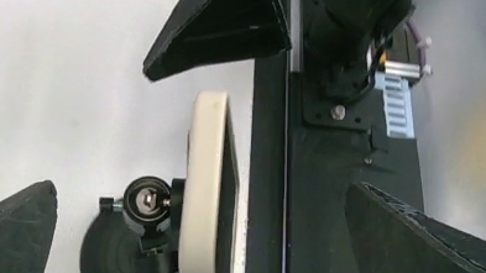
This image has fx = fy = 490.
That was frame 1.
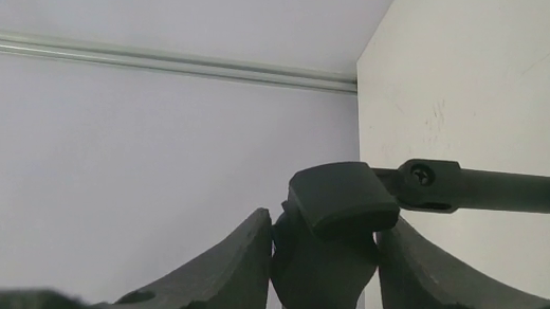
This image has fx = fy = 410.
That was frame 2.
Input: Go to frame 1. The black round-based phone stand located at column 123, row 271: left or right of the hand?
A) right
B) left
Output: B
